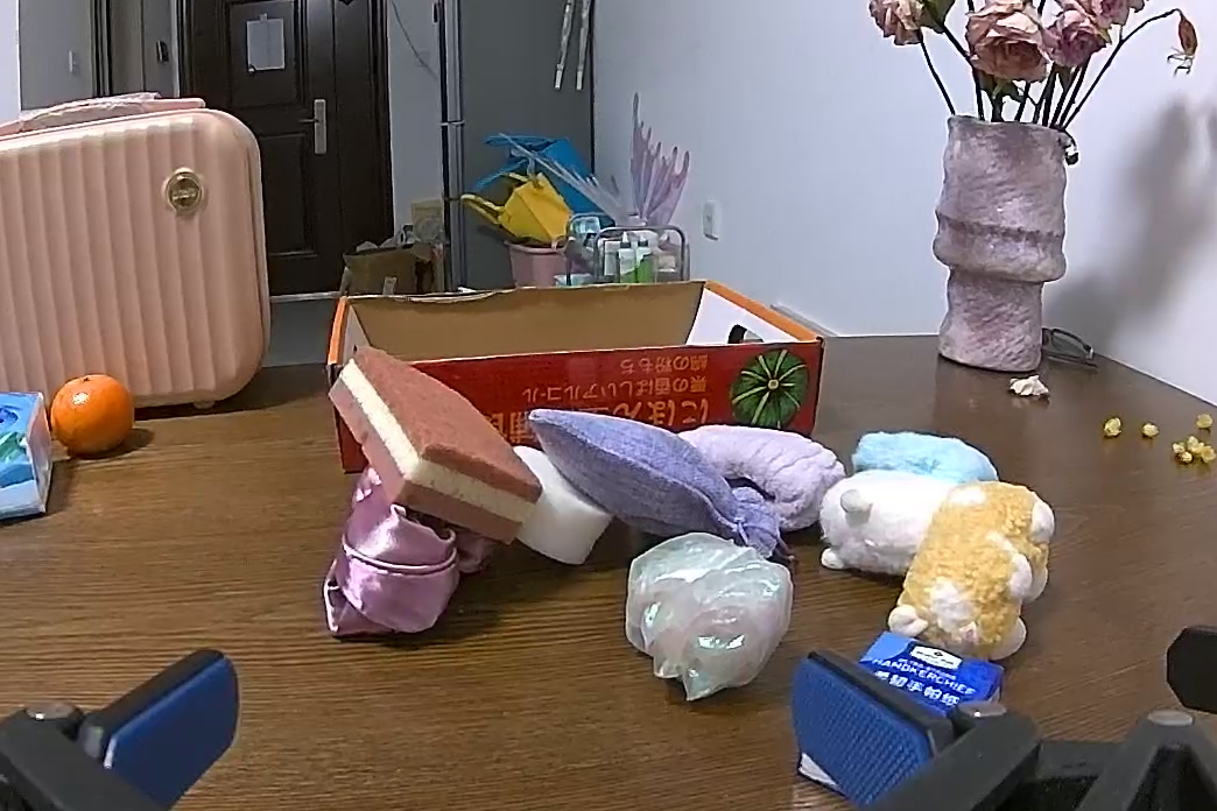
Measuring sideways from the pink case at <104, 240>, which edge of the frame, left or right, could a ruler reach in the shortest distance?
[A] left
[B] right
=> [A]
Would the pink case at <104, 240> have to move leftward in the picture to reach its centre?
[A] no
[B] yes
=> [A]
